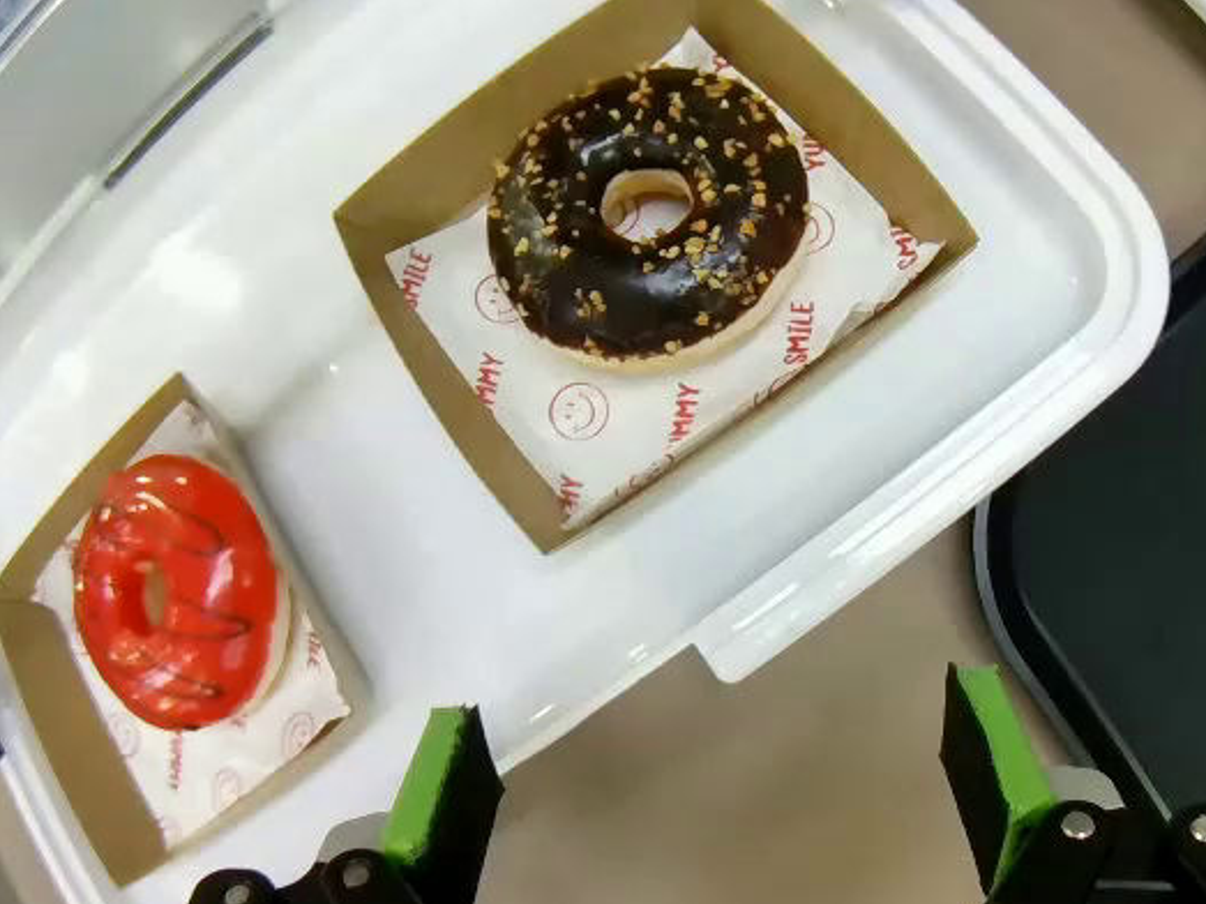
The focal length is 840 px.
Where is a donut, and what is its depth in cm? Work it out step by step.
Position in the image: (639, 303)
Edge pixels: (512, 303), (789, 137)
Apparent size = √((789 - 512)² + (303 - 137)²) = 323 px
Actual size ≈ 9.1 cm
Depth = focal length · actual size / apparent size = 840 · 9.1 / 323 = 23.7 cm
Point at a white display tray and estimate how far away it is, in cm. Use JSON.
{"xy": [192, 273], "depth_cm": 29.2}
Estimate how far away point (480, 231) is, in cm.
26.0
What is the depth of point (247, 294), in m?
0.284
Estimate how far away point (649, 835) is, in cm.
24.0
